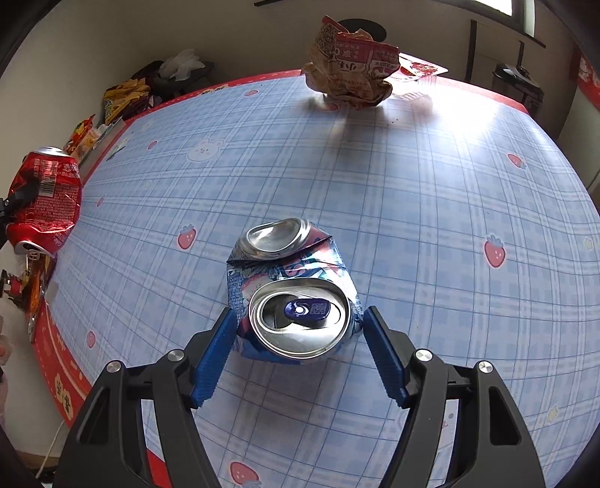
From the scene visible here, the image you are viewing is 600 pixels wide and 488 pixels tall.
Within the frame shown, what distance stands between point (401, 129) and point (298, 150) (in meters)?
0.128

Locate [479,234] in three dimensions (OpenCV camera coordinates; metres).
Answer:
(0.156, -0.013, 0.155)

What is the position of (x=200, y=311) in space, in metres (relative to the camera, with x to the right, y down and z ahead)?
(-0.085, 0.053, 0.181)

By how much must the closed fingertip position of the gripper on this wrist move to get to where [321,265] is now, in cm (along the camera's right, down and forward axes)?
(1.3, -2.7, 0.7)

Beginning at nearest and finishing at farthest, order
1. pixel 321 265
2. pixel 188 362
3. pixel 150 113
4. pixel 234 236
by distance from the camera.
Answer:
pixel 188 362, pixel 321 265, pixel 234 236, pixel 150 113

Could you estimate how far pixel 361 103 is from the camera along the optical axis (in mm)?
248

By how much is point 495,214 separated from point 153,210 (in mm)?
395

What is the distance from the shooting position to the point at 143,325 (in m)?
0.187

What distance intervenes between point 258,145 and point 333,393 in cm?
27.1

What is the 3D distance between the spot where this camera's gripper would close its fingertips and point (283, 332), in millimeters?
28

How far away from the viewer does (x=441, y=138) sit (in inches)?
8.31

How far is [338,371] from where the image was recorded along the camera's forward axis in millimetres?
139

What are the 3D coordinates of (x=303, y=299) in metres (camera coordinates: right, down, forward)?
(0.002, 0.024, 0.112)

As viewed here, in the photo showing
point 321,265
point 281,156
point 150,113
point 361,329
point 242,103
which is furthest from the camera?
point 150,113

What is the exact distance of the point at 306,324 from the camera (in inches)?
4.11

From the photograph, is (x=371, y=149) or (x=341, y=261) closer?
(x=341, y=261)

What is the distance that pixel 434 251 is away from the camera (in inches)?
6.31

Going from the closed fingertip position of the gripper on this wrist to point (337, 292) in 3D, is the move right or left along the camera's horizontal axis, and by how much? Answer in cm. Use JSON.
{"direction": "right", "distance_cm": 1.8}

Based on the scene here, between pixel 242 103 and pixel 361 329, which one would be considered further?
pixel 242 103

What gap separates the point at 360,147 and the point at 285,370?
0.224 m

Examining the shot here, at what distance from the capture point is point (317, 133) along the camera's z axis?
0.251 metres

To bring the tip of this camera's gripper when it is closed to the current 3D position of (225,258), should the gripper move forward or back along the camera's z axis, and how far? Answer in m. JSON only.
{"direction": "forward", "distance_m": 0.070}

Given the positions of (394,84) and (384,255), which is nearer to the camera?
(384,255)

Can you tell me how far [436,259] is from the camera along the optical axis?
0.157 metres

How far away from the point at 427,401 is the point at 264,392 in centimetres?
12.6

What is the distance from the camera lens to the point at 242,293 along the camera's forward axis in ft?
0.440

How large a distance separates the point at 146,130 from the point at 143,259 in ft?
1.388
